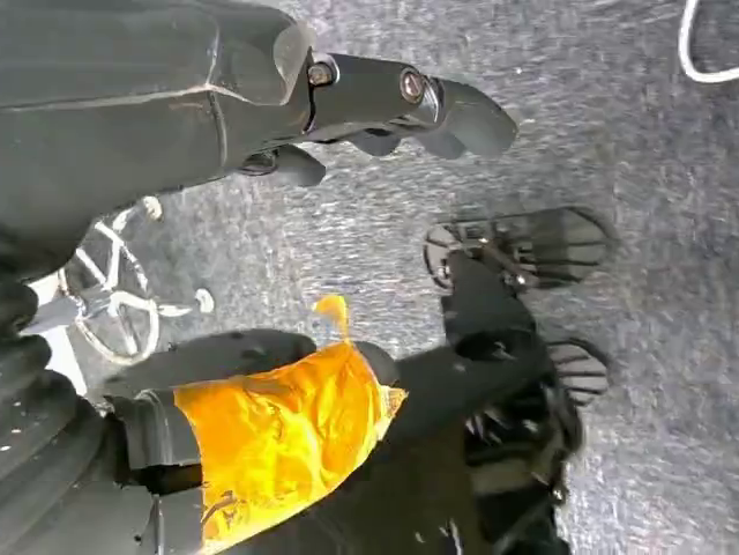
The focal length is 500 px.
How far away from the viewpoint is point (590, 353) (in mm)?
595

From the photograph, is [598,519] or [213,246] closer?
[598,519]

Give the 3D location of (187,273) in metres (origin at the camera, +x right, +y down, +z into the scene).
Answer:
(-0.338, -0.007, 0.939)

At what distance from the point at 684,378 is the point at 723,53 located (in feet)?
1.096

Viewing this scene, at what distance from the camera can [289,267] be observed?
805 millimetres

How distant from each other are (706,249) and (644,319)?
0.098m

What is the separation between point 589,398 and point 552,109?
34.4 cm

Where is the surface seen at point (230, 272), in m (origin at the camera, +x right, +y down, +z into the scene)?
(-0.242, -0.009, 0.880)

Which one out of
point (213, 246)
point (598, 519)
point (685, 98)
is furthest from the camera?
point (213, 246)

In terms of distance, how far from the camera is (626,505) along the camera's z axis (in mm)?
632

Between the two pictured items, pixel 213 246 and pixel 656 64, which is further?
pixel 213 246

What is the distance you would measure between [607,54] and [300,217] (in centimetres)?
45.6

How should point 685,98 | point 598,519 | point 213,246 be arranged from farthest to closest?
point 213,246, point 598,519, point 685,98

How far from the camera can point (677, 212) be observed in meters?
0.505

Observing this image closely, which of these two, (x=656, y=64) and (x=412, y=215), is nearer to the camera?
(x=656, y=64)

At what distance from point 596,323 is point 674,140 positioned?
0.214 m

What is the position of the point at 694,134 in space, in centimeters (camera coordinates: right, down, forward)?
(31.6, -13.9, 47.9)

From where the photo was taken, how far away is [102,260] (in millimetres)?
986

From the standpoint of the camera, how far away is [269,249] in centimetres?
81.6

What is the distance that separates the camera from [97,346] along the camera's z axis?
111.1cm

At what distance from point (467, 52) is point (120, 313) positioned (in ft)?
2.771

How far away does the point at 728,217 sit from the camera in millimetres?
484

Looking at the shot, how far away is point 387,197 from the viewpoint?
67.6 centimetres
